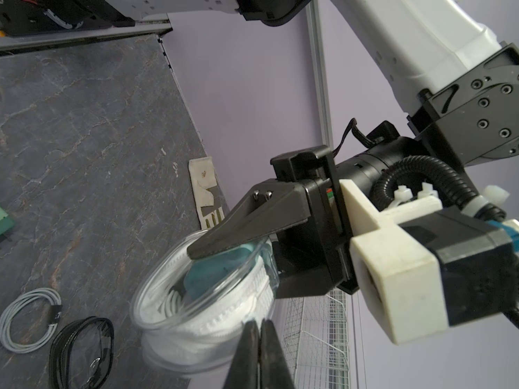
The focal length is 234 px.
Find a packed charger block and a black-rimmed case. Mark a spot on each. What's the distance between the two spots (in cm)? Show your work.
Packed charger block: at (208, 281), depth ≈ 11.7 cm
Black-rimmed case: at (82, 360), depth ≈ 38.6 cm
Offset in the image plane ≈ 33.4 cm
Depth offset = 38.6 - 11.7 = 26.9 cm
Distance = √(offset in the image plane² + depth offset²) = √(33.4² + 26.9²) = 42.9 cm
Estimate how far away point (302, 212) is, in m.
0.13
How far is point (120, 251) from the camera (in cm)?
46.4
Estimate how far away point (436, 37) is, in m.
0.15
